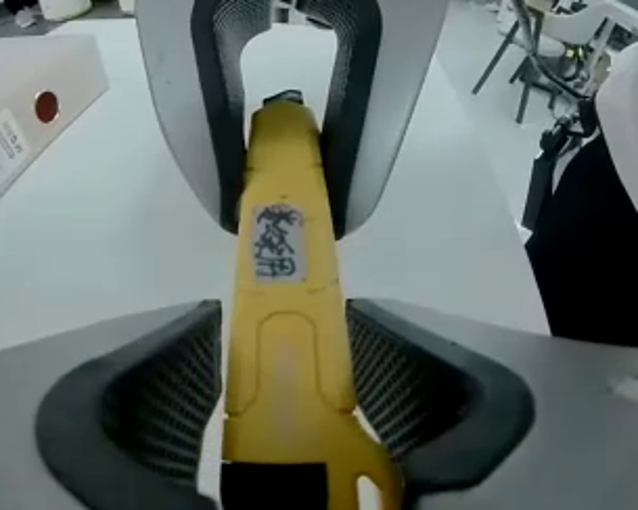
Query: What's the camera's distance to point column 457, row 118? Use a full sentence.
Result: Point column 457, row 118 appears at a camera distance of 25.7 cm.
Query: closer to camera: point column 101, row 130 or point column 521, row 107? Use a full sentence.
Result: Between point column 101, row 130 and point column 521, row 107, the one more in the foreground is point column 101, row 130.
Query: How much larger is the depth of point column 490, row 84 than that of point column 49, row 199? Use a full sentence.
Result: Taking point column 49, row 199 as the reference, point column 490, row 84 is farther away by 149.0 cm.
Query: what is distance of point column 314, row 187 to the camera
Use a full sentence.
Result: The distance between the lens and point column 314, row 187 is 11.1 cm.
